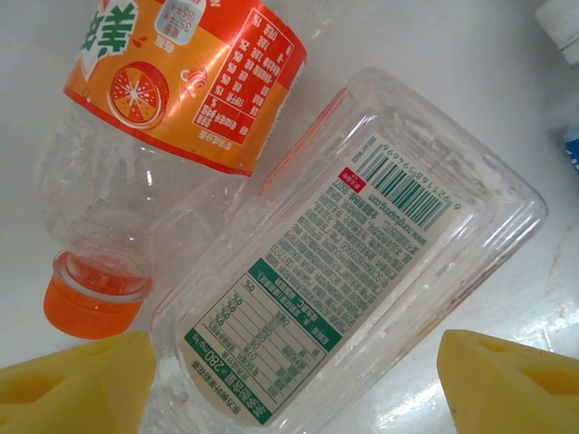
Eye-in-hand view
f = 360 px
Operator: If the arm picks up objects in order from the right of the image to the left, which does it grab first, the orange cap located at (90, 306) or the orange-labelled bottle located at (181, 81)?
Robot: the orange-labelled bottle
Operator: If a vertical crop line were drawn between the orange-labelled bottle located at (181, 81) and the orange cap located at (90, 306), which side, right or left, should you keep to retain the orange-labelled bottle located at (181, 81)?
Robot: right
